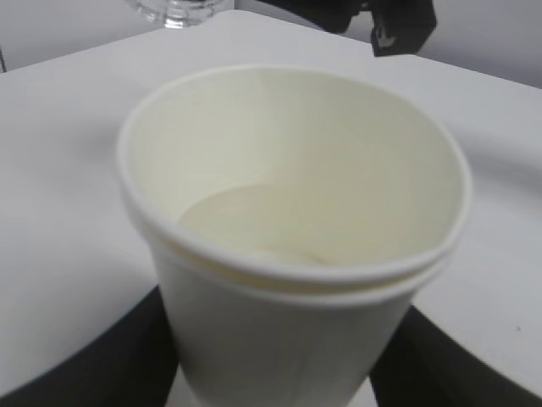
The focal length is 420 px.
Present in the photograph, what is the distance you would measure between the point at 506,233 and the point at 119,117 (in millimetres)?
296

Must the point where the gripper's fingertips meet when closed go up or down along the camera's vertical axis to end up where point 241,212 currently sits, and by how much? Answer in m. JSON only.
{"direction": "up", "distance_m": 0.028}

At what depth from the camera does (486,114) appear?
44.2cm

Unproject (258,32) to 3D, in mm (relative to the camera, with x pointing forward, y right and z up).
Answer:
(614, -18, 230)

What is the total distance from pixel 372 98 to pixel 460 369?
0.216 feet

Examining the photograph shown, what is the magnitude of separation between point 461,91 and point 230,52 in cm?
28.2

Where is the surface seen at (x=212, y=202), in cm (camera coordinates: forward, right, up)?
(12.7, -1.8, -0.4)

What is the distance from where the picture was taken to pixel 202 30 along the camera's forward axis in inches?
23.02

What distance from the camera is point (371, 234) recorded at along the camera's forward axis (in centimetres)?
11.8

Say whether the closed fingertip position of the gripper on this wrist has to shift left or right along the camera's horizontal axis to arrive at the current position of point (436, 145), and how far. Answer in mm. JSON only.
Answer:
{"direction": "right", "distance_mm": 33}

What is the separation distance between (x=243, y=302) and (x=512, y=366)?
6.98 inches

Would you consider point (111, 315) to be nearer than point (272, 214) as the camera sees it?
No

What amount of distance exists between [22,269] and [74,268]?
23 mm

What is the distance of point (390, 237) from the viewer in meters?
0.108

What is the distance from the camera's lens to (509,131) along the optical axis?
0.412 m

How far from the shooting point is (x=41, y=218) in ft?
0.756

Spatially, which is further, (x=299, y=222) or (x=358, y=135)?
(x=299, y=222)

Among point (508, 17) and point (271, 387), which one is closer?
point (271, 387)

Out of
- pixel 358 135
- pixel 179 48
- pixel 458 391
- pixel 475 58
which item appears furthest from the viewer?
pixel 475 58

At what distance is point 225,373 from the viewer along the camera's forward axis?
0.086 metres

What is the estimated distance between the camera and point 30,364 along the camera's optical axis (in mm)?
161

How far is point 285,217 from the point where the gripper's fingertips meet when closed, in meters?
0.034

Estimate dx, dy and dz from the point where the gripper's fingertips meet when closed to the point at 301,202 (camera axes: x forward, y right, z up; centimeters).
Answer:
(1.7, 0.8, 3.1)

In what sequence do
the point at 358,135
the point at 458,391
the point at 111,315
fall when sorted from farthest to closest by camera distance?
the point at 111,315
the point at 358,135
the point at 458,391

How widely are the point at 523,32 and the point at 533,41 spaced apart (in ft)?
0.055

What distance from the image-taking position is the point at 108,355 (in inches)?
3.13

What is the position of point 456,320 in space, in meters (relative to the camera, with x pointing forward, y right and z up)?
(0.205, 0.091, -0.064)
